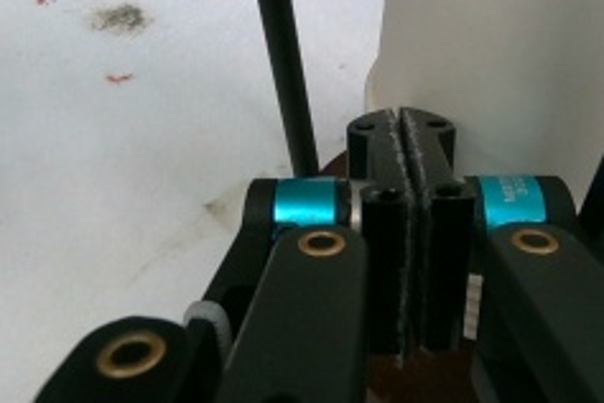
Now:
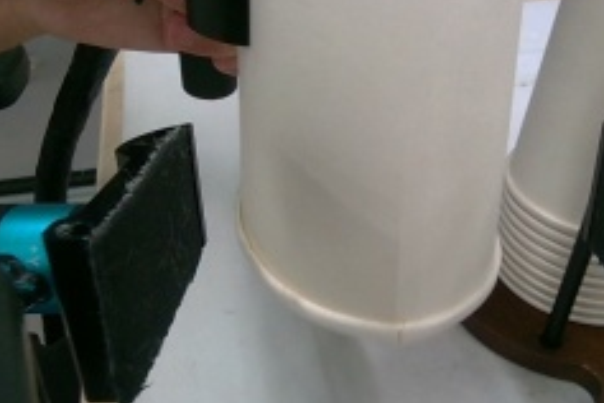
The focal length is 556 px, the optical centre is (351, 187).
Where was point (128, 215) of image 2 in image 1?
on the gripper
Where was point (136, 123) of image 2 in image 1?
out of view
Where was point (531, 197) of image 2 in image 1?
hidden
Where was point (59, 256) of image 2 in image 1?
on the gripper
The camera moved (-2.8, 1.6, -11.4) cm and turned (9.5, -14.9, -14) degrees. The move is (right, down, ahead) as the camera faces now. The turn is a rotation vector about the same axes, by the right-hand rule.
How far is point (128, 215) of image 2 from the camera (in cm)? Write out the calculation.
Match in image 1: it moves with the camera, so can't triangulate
Estimated depth ≈ 7.7 cm
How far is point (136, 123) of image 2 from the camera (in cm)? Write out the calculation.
Match in image 1: out of view, so can't triangulate
Estimated depth ≈ 38.0 cm
